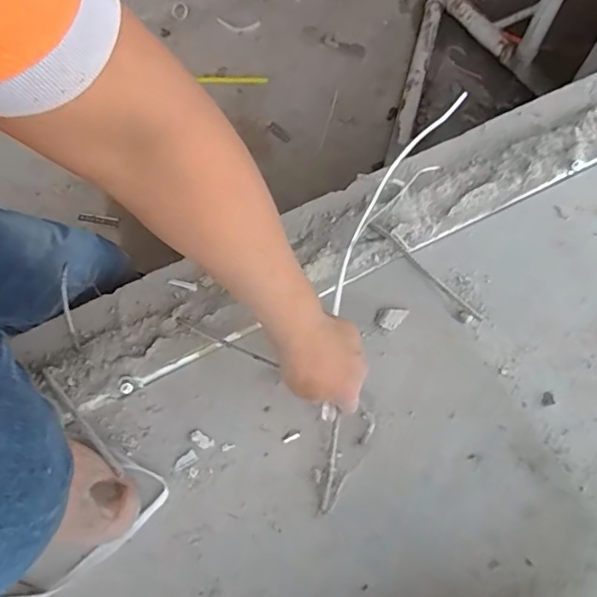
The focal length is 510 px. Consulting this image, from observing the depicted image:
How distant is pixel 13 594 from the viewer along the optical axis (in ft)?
1.660

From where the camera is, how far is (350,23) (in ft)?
5.356

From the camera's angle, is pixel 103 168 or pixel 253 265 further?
pixel 253 265

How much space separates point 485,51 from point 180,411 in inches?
57.94

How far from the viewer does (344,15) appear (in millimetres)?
1649

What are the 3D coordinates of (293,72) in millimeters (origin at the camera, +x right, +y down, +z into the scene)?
(-15, -704, 1587)

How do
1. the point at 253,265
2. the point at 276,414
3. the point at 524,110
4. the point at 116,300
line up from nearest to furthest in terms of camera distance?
the point at 253,265
the point at 276,414
the point at 116,300
the point at 524,110

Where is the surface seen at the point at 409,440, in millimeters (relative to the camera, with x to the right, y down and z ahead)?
(122, 156, 564)

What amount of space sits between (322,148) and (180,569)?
119.4 centimetres

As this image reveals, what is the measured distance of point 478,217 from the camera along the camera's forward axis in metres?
0.667

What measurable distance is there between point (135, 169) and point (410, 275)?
418 mm

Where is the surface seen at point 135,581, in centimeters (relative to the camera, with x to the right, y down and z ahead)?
(-16.6, 28.8, 52.0)

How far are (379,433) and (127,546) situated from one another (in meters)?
0.292

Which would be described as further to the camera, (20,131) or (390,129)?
(390,129)

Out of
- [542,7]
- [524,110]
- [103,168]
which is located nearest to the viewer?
[103,168]

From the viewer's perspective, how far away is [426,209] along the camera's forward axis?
0.680m

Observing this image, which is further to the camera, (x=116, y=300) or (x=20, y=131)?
(x=116, y=300)

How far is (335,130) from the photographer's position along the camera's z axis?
147.9cm

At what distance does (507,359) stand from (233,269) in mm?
379

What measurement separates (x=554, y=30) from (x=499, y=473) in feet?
4.961

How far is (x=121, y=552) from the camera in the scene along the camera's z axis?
20.86 inches

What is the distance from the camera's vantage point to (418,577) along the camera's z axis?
1.662 feet

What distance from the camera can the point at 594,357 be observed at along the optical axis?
587 mm
